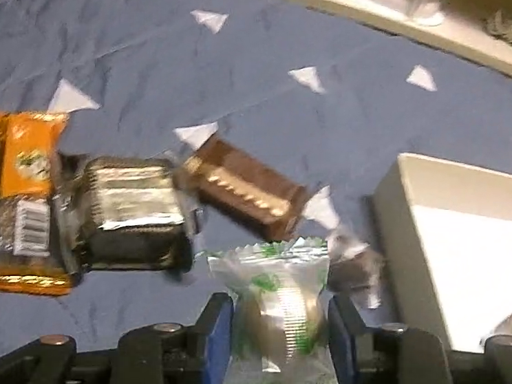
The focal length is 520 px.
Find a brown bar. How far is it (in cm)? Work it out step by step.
Location: (250, 197)
Opposite edges: (189, 157), (299, 221)
Span in pixels = sqrt((299 - 189)^2 + (221 - 157)^2) = 127 px
Physical span: about 8.8 cm
Depth = focal length * physical span / span in pixels = 520 * 8.8 / 127 = 36.0 cm
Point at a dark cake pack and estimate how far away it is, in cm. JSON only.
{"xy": [133, 215], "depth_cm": 27.4}
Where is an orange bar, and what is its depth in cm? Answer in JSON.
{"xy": [18, 199], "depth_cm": 25.0}
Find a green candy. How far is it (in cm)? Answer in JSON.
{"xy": [275, 318], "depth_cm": 13.5}
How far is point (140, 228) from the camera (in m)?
0.27
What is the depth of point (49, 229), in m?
0.25
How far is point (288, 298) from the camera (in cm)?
14.0
